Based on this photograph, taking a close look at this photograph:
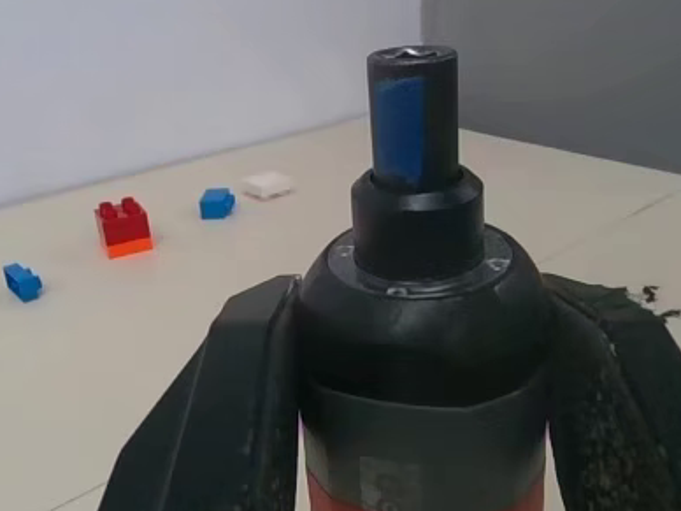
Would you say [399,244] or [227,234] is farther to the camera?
[227,234]

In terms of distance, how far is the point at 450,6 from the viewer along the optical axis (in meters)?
0.818

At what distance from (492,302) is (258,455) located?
3.2 centimetres

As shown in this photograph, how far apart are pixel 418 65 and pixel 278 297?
3.3 cm

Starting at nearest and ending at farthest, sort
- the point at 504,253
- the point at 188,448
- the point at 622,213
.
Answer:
the point at 188,448 < the point at 504,253 < the point at 622,213

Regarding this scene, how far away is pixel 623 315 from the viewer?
0.246ft

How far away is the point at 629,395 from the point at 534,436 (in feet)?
0.070

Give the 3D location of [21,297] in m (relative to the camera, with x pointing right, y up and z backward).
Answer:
(-0.203, -0.027, -0.446)

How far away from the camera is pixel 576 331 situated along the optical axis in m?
0.078

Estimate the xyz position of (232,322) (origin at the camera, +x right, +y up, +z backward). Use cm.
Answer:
(-1.2, -0.8, -8.0)

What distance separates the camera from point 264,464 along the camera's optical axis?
6.4 cm

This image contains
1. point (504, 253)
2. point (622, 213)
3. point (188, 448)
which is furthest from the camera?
point (622, 213)

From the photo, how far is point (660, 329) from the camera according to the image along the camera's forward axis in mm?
73

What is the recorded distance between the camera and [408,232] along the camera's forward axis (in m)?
0.079

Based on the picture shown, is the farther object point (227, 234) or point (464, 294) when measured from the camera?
point (227, 234)

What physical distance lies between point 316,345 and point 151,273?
1.359 ft

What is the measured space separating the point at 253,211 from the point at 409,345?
0.506 meters

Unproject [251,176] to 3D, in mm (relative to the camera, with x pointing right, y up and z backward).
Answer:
(-79, 71, -623)

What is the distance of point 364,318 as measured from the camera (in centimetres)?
8.0

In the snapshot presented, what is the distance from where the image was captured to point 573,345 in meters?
0.078

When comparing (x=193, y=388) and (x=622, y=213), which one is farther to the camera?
(x=622, y=213)

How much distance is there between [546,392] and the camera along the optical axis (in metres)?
0.084
